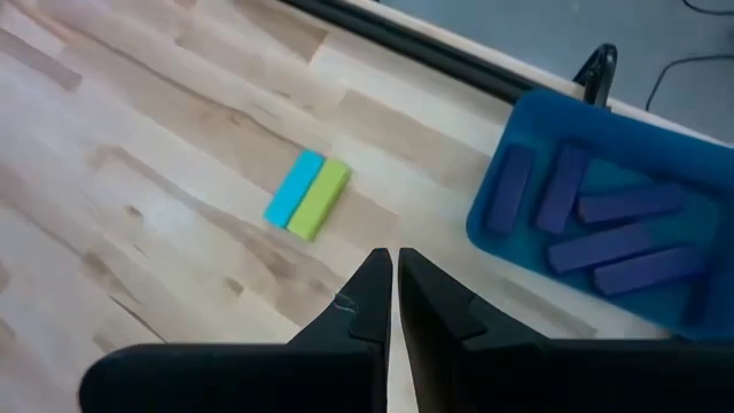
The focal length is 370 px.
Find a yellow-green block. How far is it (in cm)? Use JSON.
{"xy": [319, 200], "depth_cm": 34.2}
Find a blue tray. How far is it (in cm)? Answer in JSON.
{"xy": [643, 154], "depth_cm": 28.4}
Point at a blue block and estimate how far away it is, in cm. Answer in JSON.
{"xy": [287, 200], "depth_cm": 34.8}
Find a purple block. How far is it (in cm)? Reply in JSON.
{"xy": [673, 264], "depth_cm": 27.9}
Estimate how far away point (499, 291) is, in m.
0.312
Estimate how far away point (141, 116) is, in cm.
41.6
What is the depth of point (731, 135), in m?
1.055
